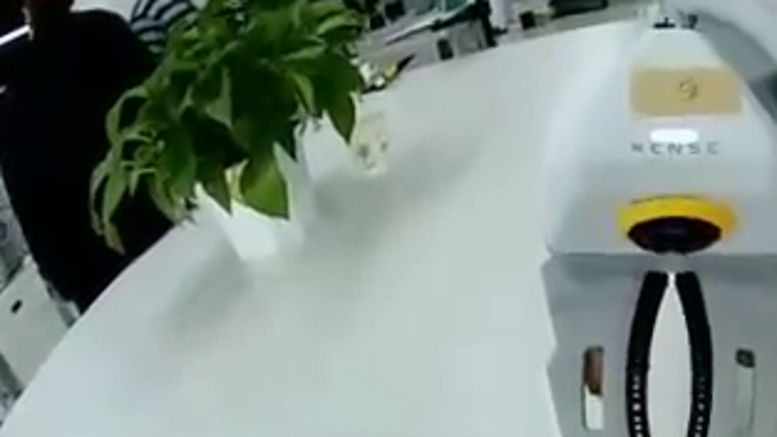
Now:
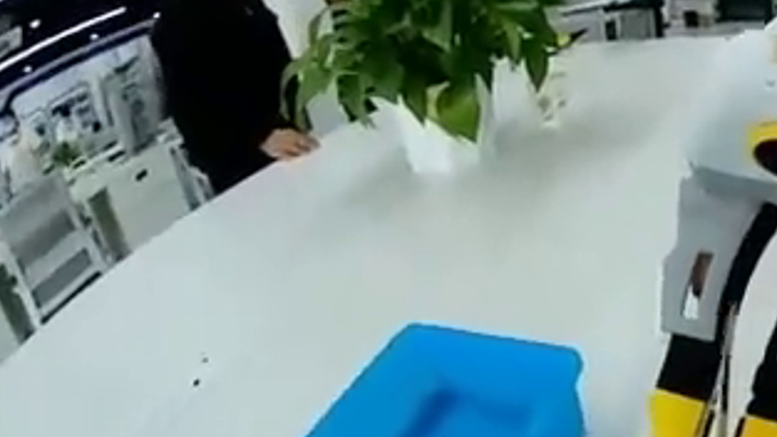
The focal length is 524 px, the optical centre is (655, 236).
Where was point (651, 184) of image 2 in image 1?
[486, 226]
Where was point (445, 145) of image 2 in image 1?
[265, 225]
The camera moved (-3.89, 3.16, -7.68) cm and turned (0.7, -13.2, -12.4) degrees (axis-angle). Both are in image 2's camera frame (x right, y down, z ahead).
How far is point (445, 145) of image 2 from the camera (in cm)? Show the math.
Same point in image 1: (265, 225)
Lens distortion: too large to triangulate
Estimated depth ≈ 66.1 cm
